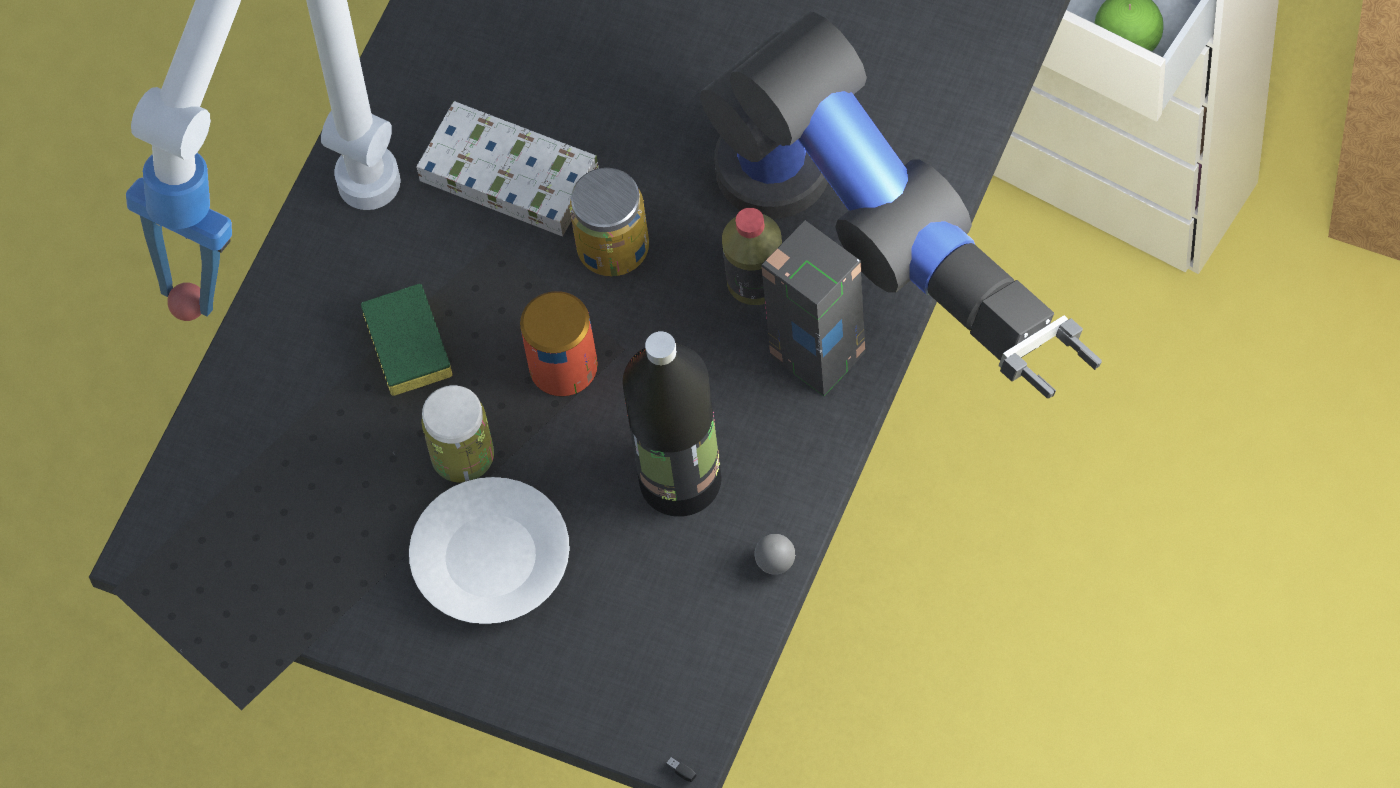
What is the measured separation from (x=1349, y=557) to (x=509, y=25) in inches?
52.34

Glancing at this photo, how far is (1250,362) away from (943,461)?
420 mm

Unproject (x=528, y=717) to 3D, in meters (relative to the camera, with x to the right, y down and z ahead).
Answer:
(-0.178, 0.336, 4.423)

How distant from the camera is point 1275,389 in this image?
547.7 centimetres

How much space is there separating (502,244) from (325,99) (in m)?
1.14

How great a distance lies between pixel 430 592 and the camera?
447.5 centimetres

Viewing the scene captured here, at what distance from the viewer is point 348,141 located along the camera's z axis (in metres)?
4.60

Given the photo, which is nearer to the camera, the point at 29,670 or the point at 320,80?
the point at 29,670

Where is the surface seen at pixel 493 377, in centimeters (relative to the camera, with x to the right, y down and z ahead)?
(-22.4, -1.8, 460.5)

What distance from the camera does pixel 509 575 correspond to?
4493 millimetres

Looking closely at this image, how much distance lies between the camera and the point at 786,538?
4.46 m

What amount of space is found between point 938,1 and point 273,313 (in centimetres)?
82.6

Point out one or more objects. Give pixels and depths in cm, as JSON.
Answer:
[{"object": "bottle", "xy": [748, 253], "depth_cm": 453.8}, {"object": "plate", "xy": [489, 550], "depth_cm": 450.8}]

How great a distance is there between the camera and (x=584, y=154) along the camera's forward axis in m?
4.69

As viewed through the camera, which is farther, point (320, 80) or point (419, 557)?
point (320, 80)

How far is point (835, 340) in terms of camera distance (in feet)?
14.74

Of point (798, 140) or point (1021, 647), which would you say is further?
point (1021, 647)

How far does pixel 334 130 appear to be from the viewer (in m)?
4.61
